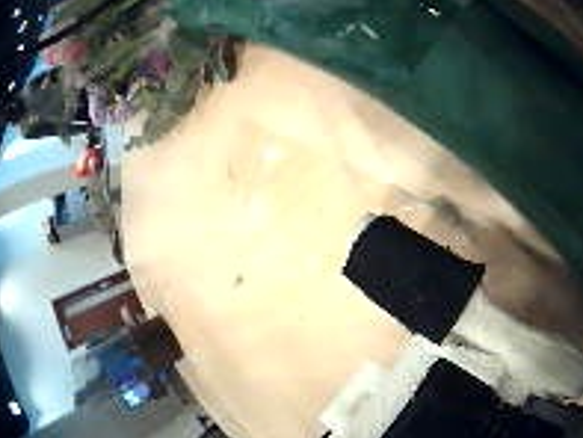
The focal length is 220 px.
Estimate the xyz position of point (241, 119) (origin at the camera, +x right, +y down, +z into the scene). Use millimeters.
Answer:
(-30, -57, 127)

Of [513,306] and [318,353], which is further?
[318,353]

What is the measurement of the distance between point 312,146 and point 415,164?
1.79 inches

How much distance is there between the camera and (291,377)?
15.1 centimetres

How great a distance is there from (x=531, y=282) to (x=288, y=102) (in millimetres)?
124

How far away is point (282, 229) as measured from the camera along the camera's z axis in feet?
0.393

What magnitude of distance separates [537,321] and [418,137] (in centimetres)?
8.0

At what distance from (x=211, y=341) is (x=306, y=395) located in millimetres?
159

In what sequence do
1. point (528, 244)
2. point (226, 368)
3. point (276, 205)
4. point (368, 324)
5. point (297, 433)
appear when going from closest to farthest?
point (528, 244) → point (368, 324) → point (276, 205) → point (297, 433) → point (226, 368)

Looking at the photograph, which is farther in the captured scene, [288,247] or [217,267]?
[217,267]

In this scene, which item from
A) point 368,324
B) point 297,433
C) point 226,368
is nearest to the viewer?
point 368,324

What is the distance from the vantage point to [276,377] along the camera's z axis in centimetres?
16.8

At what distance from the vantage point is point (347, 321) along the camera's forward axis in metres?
0.102

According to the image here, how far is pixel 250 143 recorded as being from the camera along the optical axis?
0.125 meters

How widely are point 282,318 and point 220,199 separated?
0.090 meters

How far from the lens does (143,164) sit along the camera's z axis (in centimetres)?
29.2

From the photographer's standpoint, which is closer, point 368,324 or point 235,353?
point 368,324

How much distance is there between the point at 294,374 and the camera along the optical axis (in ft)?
0.483

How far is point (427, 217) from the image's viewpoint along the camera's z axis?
69mm

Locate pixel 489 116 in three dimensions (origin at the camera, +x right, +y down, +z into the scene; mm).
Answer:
(57, -34, 48)

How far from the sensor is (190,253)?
21.9 cm

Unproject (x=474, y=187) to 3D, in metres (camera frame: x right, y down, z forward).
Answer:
(0.057, -0.012, 0.056)

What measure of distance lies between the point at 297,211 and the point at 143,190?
307 mm
